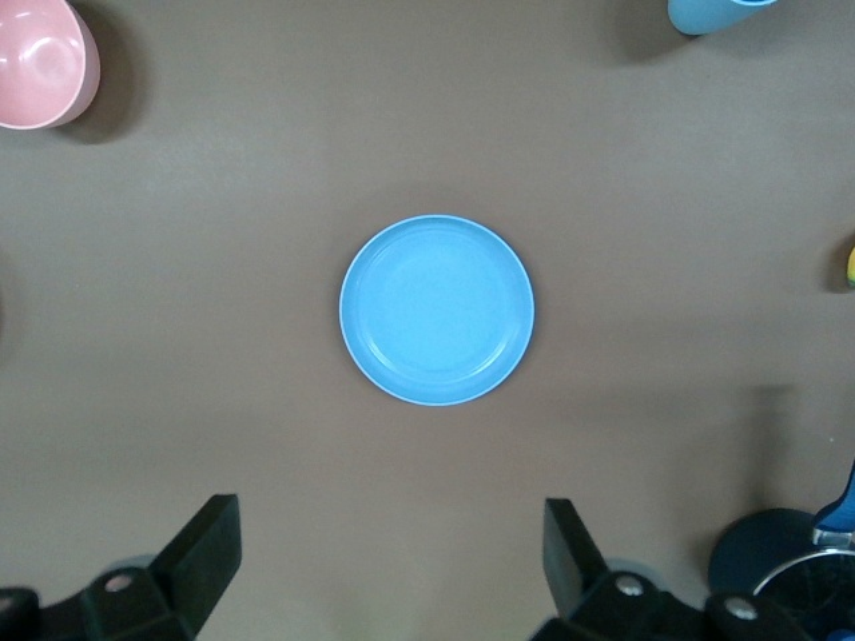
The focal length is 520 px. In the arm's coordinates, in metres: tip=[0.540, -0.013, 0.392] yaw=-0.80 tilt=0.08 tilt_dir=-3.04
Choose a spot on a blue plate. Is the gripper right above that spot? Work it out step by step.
Blue plate: at (437, 299)
Where the gripper would land: (433, 315)
Offset right in the image ≈ 0.003 m
Offset up in the image ≈ 0.016 m
Image right, in the arm's axes = (cos(yaw), sin(yaw)) = (cos(-0.80), sin(-0.80)) = (0.697, -0.717)
Image up, in the arm's axes = (-sin(yaw), cos(yaw)) = (0.717, 0.697)
Move = offset right · image right + offset up · image up = 0.003 · (0.697, -0.717) + 0.016 · (0.717, 0.697) = (0.014, 0.009) m
New position = tip + move = (0.540, -0.013) + (0.014, 0.009) = (0.554, -0.004) m
Length of the move = √(0.014² + 0.009²) = 0.017 m
Lined up (within 0.02 m)? 0.017 < 0.02, so yes
